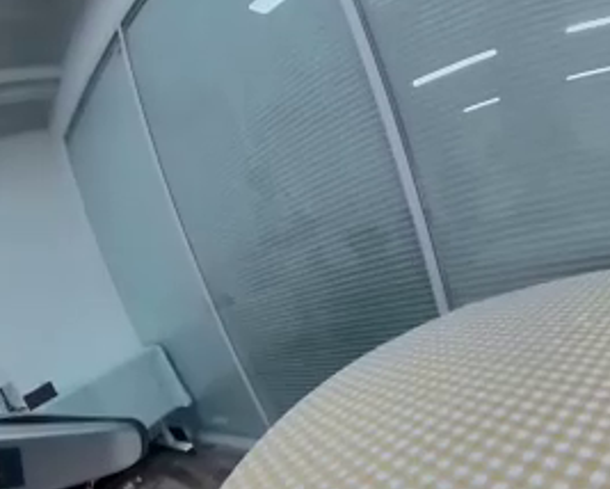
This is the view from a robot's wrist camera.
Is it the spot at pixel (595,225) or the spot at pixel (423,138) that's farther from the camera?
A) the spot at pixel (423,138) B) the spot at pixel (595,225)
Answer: A
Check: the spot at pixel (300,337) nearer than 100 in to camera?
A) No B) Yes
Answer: B
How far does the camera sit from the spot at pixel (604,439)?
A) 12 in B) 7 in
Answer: B
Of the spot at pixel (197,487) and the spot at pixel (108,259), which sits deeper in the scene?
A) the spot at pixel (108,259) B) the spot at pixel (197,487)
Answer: A
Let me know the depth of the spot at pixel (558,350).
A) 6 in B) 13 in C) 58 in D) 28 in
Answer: B
